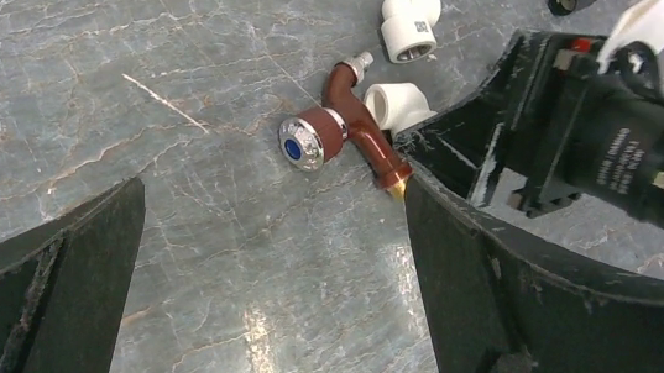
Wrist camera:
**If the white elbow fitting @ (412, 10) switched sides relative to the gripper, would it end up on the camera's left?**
Yes.

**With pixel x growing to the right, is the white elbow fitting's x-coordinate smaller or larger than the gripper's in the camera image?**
Larger.

